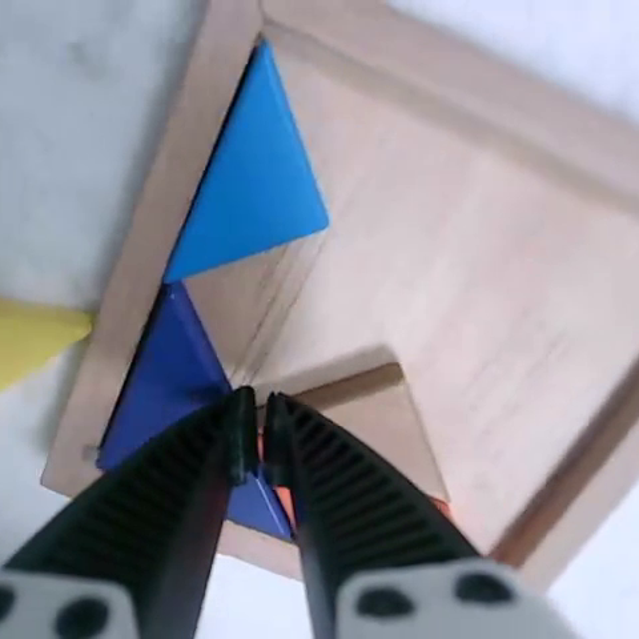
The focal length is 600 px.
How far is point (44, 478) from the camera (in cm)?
13.9
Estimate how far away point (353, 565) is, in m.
0.082
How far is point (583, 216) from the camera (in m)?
0.118
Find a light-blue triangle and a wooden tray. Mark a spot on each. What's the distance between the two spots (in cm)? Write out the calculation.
Light-blue triangle: pixel (258, 200), depth ≈ 11.2 cm
Wooden tray: pixel (506, 252), depth ≈ 12.4 cm
Difference across the image ≈ 5.1 cm
Depth difference = 12.4 − 11.2 = 1.2 cm
Total distance = √(difference across the image² + depth difference²) = √(5.1² + 1.2²) = 5.2 cm
